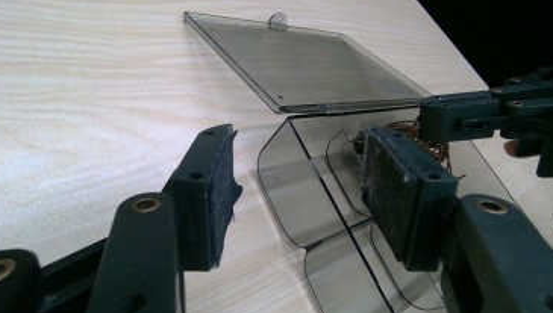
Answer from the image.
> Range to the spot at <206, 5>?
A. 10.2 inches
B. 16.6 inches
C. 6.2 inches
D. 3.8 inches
A
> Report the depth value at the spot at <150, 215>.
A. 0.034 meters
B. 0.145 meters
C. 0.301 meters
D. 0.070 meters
D
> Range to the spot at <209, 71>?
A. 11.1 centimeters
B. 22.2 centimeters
B
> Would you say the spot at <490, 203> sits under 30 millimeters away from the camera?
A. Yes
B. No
B
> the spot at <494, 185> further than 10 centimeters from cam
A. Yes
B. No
A
